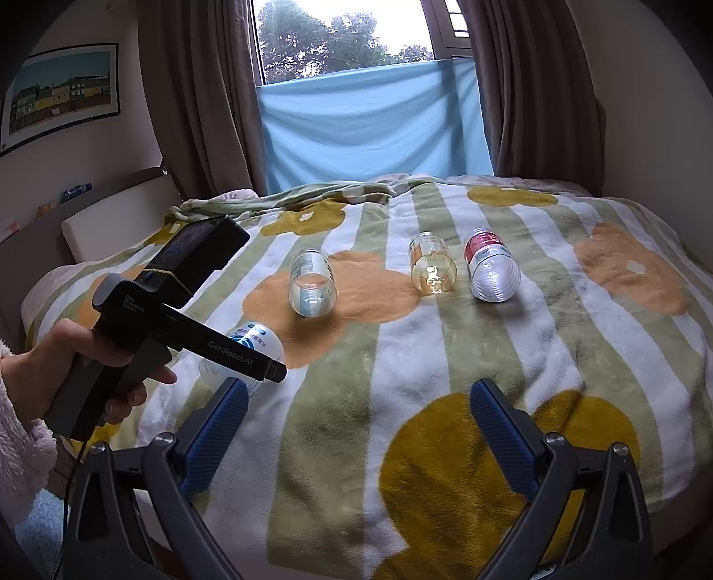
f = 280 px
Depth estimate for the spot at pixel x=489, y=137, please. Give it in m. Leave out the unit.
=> 0.91
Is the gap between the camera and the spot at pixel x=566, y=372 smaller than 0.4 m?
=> Yes.
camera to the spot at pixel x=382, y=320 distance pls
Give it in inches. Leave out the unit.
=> 13
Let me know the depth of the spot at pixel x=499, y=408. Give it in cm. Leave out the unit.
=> 9
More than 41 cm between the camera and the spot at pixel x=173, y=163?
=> Yes.
